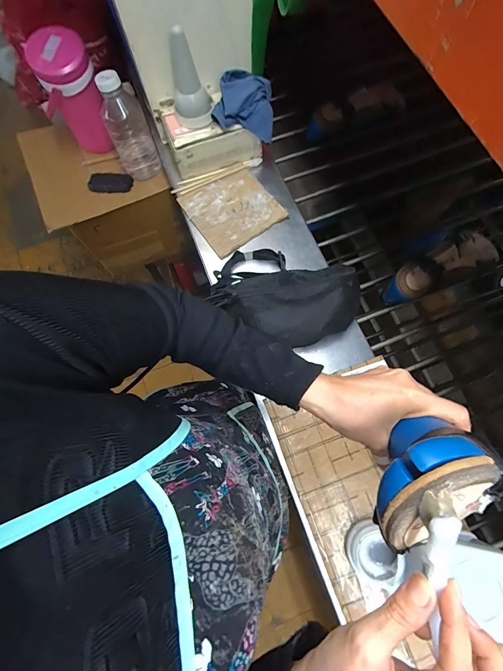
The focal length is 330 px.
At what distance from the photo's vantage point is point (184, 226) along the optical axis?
3.289 feet

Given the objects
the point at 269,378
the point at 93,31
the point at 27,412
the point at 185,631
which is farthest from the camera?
the point at 93,31

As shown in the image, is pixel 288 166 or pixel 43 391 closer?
pixel 43 391

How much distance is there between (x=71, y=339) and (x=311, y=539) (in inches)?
20.30

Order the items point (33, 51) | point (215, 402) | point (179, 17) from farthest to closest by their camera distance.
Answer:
point (33, 51) > point (179, 17) > point (215, 402)

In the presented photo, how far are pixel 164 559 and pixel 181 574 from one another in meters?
0.017

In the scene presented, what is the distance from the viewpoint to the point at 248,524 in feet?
0.777

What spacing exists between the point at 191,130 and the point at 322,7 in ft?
1.615

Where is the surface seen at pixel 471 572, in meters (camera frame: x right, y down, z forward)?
(0.288, 0.311, 0.428)

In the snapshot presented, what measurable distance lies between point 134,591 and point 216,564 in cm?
6.1

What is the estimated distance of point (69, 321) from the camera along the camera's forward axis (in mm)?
186

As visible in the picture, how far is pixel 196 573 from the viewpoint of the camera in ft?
0.662

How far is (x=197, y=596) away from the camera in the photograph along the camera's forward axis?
0.650 feet

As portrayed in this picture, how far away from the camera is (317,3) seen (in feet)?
2.536

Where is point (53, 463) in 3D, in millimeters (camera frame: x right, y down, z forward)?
(-93, 60, 153)

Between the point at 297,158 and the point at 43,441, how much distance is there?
857 mm

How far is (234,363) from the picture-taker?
12.85 inches

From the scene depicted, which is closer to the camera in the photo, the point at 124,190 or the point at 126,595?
the point at 126,595

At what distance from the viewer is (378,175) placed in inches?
31.47

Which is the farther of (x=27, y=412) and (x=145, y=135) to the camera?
(x=145, y=135)

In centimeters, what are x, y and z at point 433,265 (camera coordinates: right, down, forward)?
(35.8, -13.8, 64.1)

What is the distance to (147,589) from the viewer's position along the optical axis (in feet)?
0.559

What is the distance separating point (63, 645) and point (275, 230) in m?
0.684
